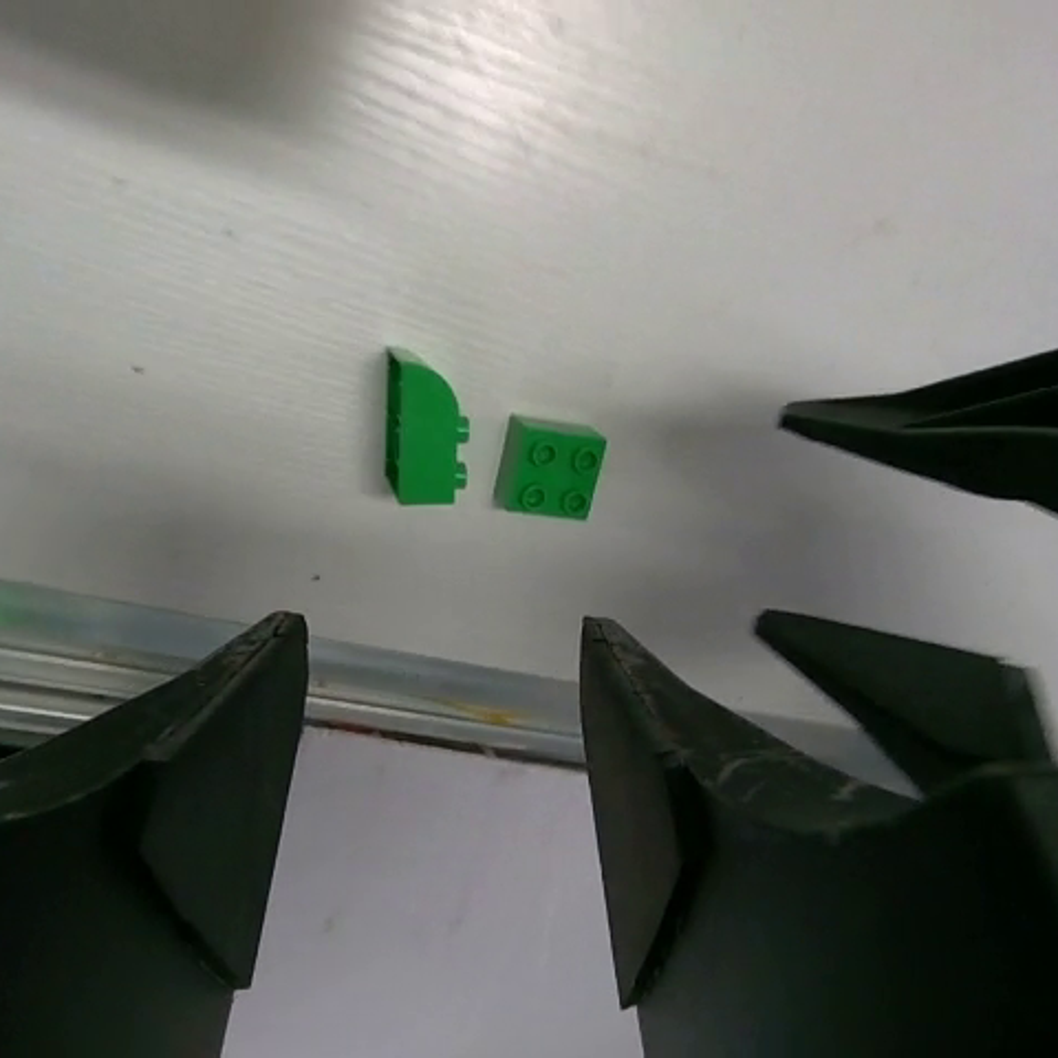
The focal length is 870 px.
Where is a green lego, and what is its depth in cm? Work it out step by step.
Location: (426, 428)
Edges: (427, 364), (427, 503)
Size in pixels = 503 - 364 = 139 px
Real size ~ 4.6 cm
Distance = focal length * real size / size in pixels = 870 * 4.6 / 139 = 28.8 cm
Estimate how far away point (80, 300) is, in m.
0.27
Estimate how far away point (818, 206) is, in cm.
31.5
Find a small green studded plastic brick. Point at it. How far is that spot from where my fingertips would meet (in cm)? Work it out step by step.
Where the fingertips would meet: at (439, 634), depth ~ 14.9 cm
Small green studded plastic brick: at (547, 474), depth ~ 30.9 cm
Ahead = object depth - fingertip depth = 30.9 - 14.9 = 16.0 cm
Right of the fingertips ~ 3.3 cm
Down from the fingertips ~ -3.9 cm
Total distance = sqrt(ahead**2 + right**2 + down**2) = sqrt(16.0**2 + 3.3**2 + (-3.9)**2) = 16.8 cm
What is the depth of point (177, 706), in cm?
10.0
